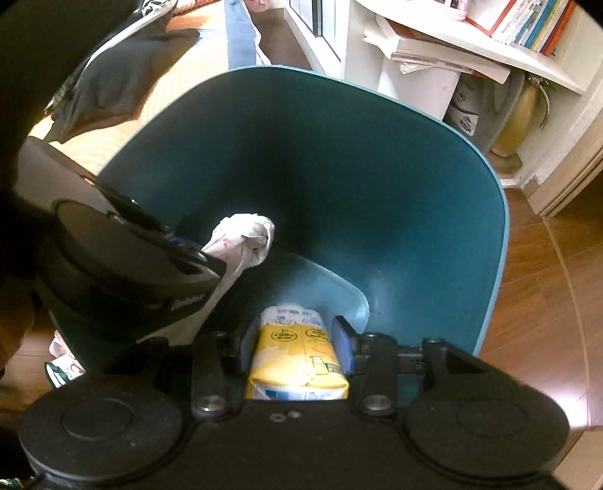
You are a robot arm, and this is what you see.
Pixel (142,88) sits deeper in the scene than pixel (441,156), by 3.5 inches.
Between the yellow-and-white drink carton at pixel (296,362) and pixel (142,88), the distance is 13.5 inches.
The yellow-and-white drink carton at pixel (296,362) lies at roughly 4.3 inches from the camera.
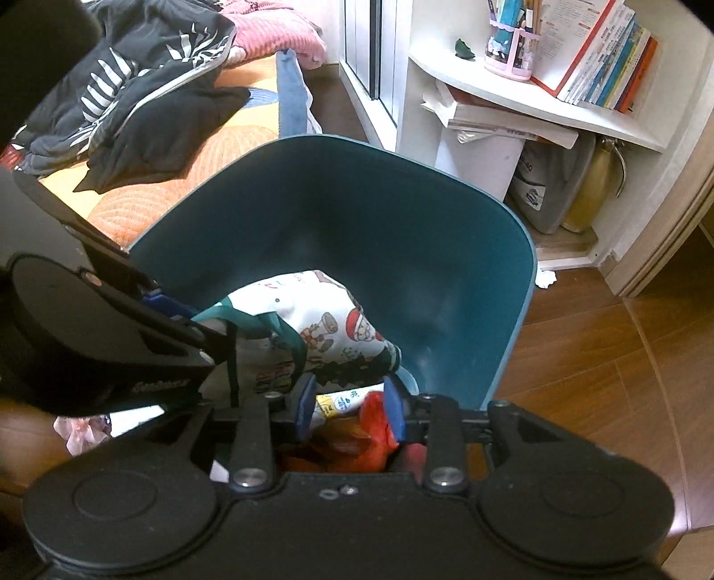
The yellow flask at pixel (594,188) sits deeper in the scene than the gift bag at pixel (321,330), by 15.3 inches.
Between the white bookshelf at pixel (513,98) and pixel (178,58), the distance is 21.6 inches.
The crumpled white tissue at pixel (545,279) lies at roughly 28.2 inches from the camera.
